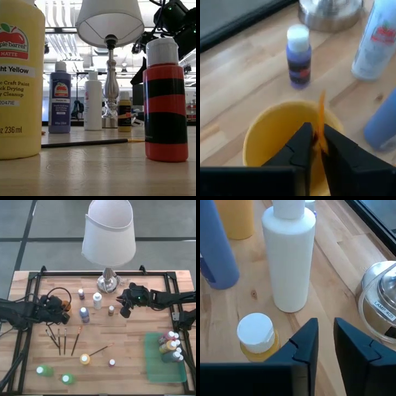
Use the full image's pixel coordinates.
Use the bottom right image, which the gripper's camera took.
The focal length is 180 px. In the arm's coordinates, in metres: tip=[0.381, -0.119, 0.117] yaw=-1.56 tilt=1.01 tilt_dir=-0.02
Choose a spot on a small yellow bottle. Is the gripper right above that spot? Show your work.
Small yellow bottle: at (255, 335)
Going straight down, the gripper lands at: (316, 377)
Error right in the picture ≈ -0.052 m
Error up in the picture ≈ 0.005 m
Picture right, in the arm's axes = (cos(yaw), sin(yaw)) = (cos(-1.56), sin(-1.56)) = (0.011, -1.000)
Picture up, in the arm's axes = (-sin(yaw), cos(yaw)) = (1.000, 0.011)
Move = error right × picture right + error up × picture up = -0.052 × (0.011, -1.000) + 0.005 × (1.000, 0.011) = (0.004, 0.052) m
Goal = tip + move = (0.381, -0.119) + (0.004, 0.052) = (0.385, -0.067) m
Length of the move = √(0.004² + 0.052²) = 0.052 m
Lined up (within 0.02 m)? 0.052 ≥ 0.02, so no
